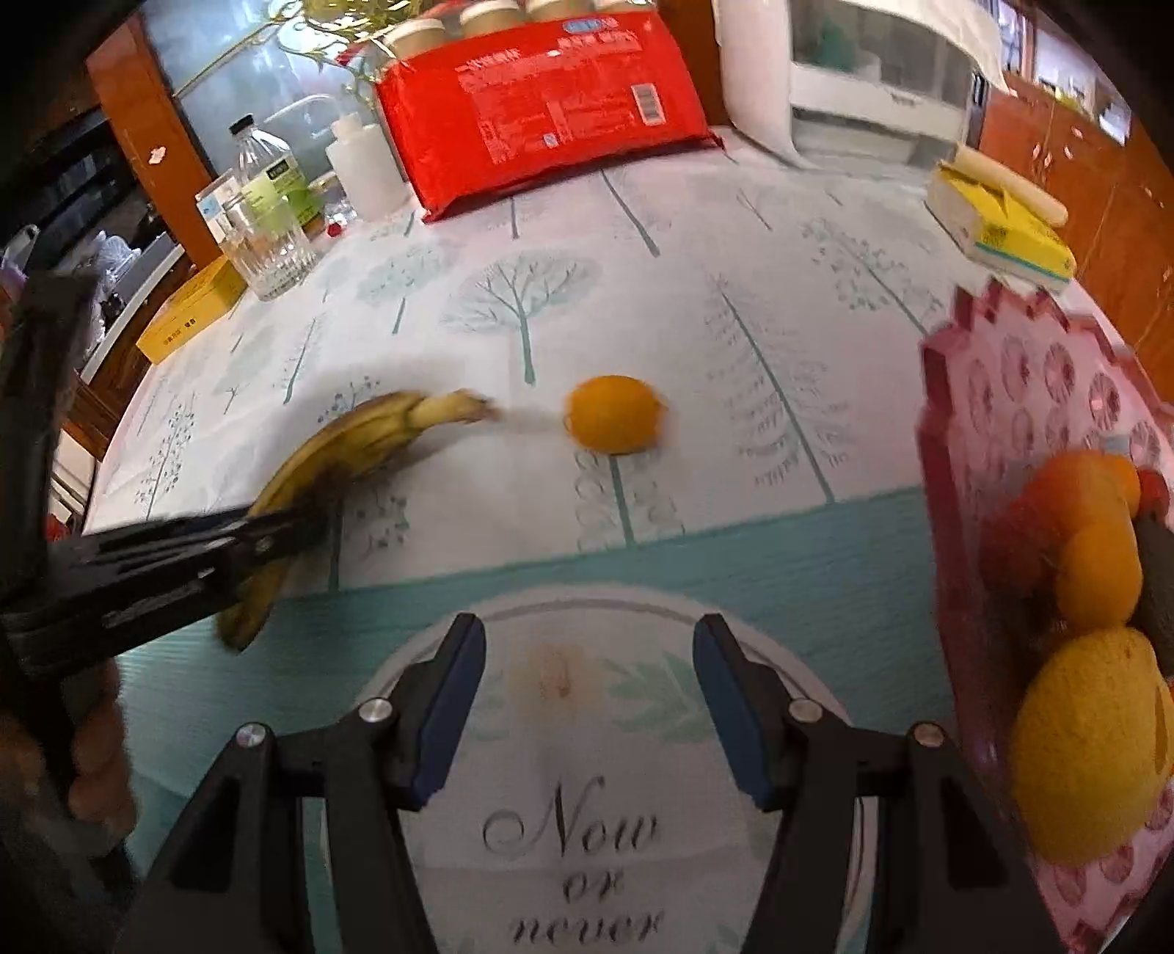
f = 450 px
Operator: How far off is the orange from whoever took this picture, in centimeters? Digits only.
Robot: 16.0
Operator: Would a 5 centimetres slot accommodate the orange widthwise? Write 1 for yes and 0 for no.
Robot: 1
Operator: Say how far the orange @ (615, 413) is from the white round plate @ (588, 771). Answer in centimeters. Digits only.
Robot: 12.4
Operator: Between the jar and the white round plate, which is at greater depth?
Robot: jar
